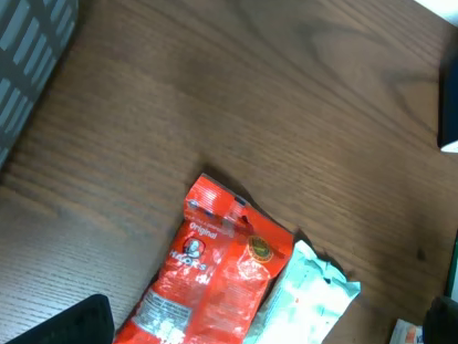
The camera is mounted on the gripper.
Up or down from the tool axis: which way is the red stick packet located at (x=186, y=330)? Down.
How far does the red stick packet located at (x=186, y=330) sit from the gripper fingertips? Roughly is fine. 0.23 metres.
